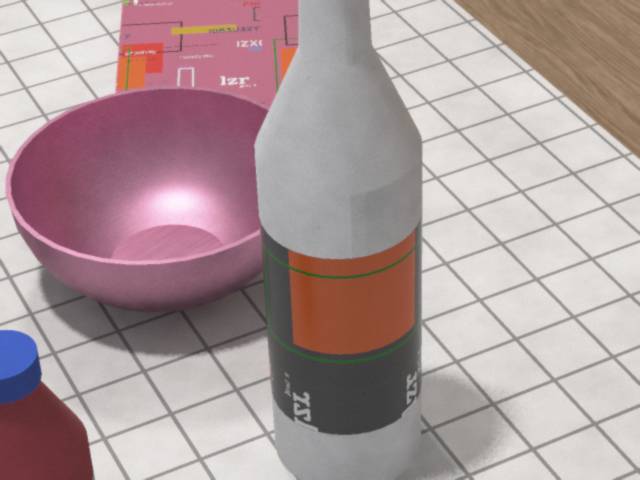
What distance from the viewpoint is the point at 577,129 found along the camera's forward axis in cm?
108.9

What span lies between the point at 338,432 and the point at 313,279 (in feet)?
0.314

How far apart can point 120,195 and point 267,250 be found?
266 mm

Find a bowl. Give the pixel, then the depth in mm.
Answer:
[144,197], 1025 mm

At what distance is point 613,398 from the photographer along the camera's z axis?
891mm

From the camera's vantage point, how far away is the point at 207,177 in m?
1.025

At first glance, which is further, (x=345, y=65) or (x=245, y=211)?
(x=245, y=211)

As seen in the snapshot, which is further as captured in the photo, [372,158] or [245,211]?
[245,211]

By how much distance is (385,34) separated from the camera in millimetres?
1190

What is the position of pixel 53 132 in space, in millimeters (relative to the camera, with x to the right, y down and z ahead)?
(-158, -64, 993)

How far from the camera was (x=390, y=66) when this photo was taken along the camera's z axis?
1.156m

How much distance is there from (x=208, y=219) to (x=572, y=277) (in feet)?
0.724

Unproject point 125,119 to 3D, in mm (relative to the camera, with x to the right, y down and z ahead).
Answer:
(-118, -73, 1019)

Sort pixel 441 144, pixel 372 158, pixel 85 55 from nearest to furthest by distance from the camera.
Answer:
pixel 372 158, pixel 441 144, pixel 85 55

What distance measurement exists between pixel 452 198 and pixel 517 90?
0.425 feet

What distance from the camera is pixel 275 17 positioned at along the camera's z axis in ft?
3.904

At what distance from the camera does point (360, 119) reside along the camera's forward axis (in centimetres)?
72.3

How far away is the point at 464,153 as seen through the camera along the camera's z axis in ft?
3.517
